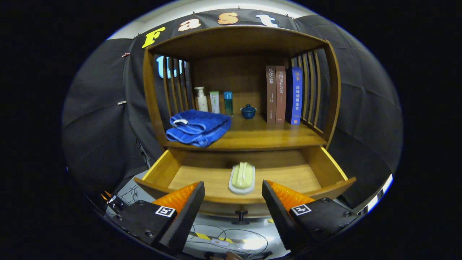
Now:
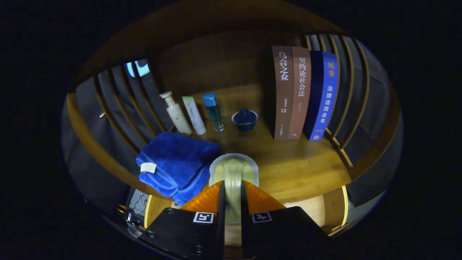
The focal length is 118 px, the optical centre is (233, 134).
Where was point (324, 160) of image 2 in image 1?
[302, 131]
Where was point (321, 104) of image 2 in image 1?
[293, 97]
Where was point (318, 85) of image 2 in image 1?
[290, 87]
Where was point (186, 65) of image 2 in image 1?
[214, 74]
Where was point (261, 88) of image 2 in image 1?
[260, 95]
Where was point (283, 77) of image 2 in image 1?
[270, 81]
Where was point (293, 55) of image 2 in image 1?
[276, 70]
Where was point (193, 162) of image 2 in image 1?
[216, 120]
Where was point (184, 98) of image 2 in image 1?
[210, 92]
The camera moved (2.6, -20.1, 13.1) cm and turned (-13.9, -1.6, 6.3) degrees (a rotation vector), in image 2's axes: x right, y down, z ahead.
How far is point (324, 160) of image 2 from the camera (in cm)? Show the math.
Same point in image 1: (302, 131)
Lens distortion: too large to triangulate
Depth by eye ≈ 21.8 cm
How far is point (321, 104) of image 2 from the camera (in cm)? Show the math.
Same point in image 1: (293, 97)
Lens distortion: too large to triangulate
Depth by eye ≈ 19.1 cm
